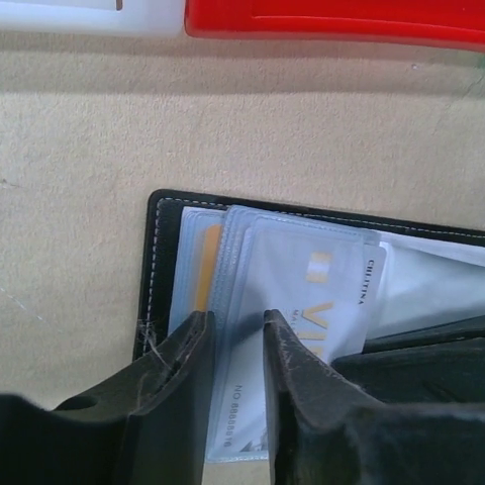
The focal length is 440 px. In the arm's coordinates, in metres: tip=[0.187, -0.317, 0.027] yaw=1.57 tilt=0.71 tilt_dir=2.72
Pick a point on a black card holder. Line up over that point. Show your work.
Black card holder: pixel (167, 202)
Spot straight below the gripper: (235, 316)
Offset right in the picture ≈ -0.021 m
Offset up in the picture ≈ 0.040 m
Picture right, in the arm's axes = (cos(yaw), sin(yaw)) = (cos(1.57), sin(1.57)) = (0.001, 1.000)
Picture up, in the arm's axes = (-sin(yaw), cos(yaw)) = (-1.000, 0.001)
Move = offset right × picture right + offset up × picture up = -0.021 × (0.001, 1.000) + 0.040 × (-1.000, 0.001) = (-0.040, -0.021) m
New position = tip + move = (0.187, -0.317) + (-0.040, -0.021) = (0.147, -0.338) m
Distance to move = √((-0.040)² + (-0.021)²) = 0.045 m
Lined up before the move (within 0.02 m)? 0.045 ≥ 0.02, so no
